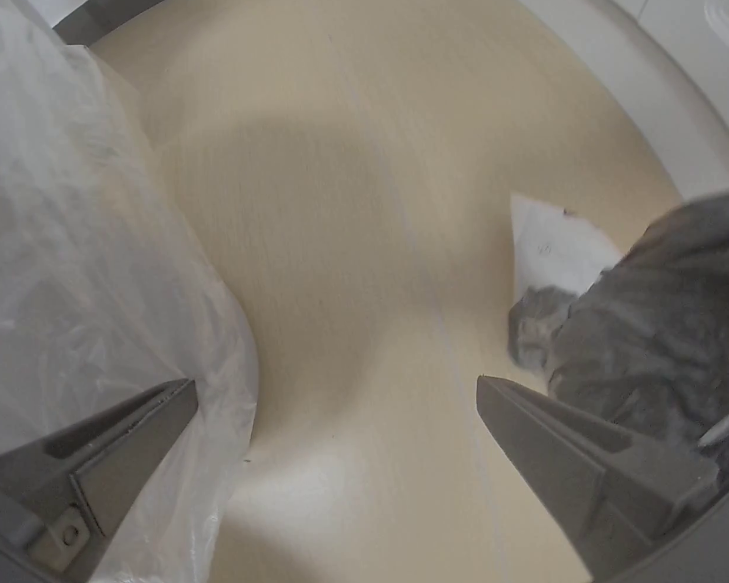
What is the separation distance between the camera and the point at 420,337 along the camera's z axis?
0.691 ft

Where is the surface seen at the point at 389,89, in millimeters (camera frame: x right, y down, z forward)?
(28, -193, 254)

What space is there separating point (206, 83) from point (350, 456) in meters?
0.415

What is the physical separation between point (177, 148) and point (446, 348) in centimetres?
32.4

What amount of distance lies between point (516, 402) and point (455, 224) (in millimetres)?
165

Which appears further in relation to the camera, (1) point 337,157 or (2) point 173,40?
(2) point 173,40

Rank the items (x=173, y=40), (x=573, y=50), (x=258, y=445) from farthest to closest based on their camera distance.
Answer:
(x=173, y=40), (x=573, y=50), (x=258, y=445)

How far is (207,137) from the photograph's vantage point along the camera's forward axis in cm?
26.5

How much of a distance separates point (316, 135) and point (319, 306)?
155mm

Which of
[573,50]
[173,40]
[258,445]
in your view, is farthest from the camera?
[173,40]

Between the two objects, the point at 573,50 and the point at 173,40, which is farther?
the point at 173,40

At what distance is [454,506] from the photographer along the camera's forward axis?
18.5 cm

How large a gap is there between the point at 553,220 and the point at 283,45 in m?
0.352

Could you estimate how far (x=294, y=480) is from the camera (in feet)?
0.649

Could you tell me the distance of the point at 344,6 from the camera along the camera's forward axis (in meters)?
0.294

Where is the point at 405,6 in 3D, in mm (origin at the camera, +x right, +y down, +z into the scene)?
(63, -355, 283)

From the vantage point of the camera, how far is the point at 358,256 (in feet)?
0.739

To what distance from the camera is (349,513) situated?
190 mm

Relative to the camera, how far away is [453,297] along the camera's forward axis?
0.213 m

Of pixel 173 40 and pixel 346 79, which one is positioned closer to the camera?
pixel 346 79

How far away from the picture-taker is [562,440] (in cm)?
6.1

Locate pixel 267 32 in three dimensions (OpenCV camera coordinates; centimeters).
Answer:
(-12.3, -33.6, 29.6)

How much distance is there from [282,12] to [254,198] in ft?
1.029
